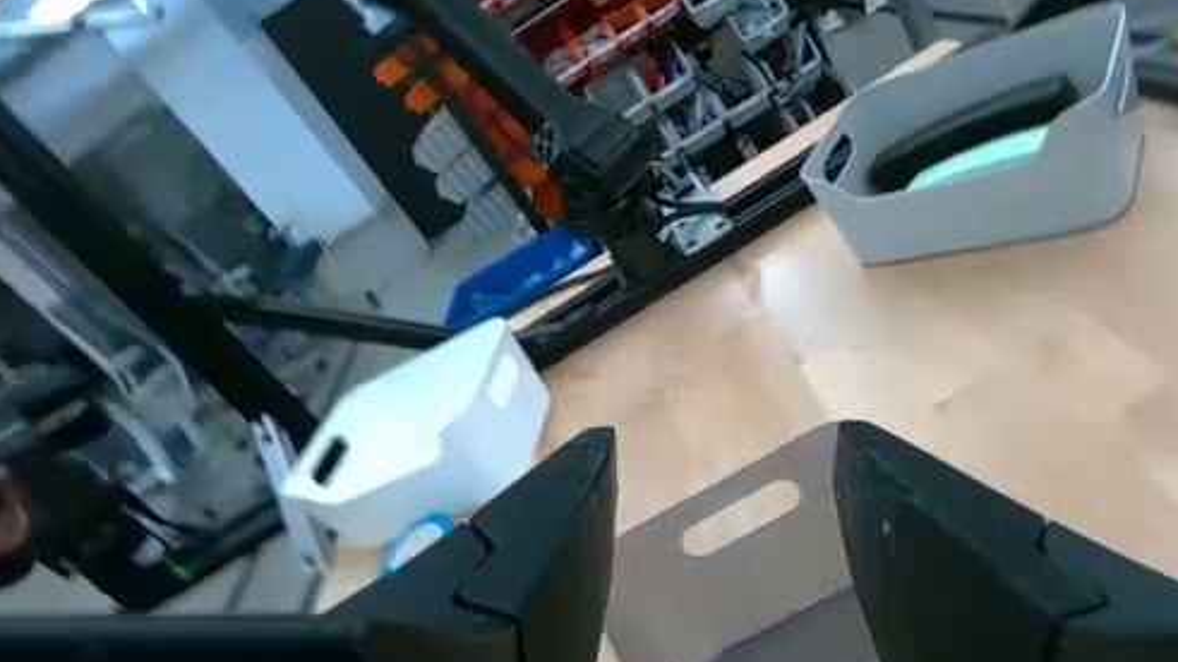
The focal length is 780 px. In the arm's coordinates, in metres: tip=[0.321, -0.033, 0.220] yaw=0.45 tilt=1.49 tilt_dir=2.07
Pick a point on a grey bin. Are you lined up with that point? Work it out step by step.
Grey bin: pixel (1059, 193)
Going straight down, the gripper lands: below the picture
Gap right in the picture ≈ 0.159 m
Gap up in the picture ≈ 0.347 m
Picture right, in the arm's axes = (cos(yaw), sin(yaw)) = (cos(0.45), sin(0.45)) = (0.900, 0.435)
Picture up, in the arm's axes = (-sin(yaw), cos(yaw)) = (-0.435, 0.900)
Move = gap right * picture right + gap up * picture up = 0.159 * (0.900, 0.435) + 0.347 * (-0.435, 0.900) = (-0.008, 0.381) m
Goal = tip + move = (0.321, -0.033) + (-0.008, 0.381) = (0.313, 0.348) m
Length of the move = sqrt((-0.008)^2 + 0.381^2) = 0.381 m
Lined up (within 0.02 m)? 0.381 >= 0.02, so no
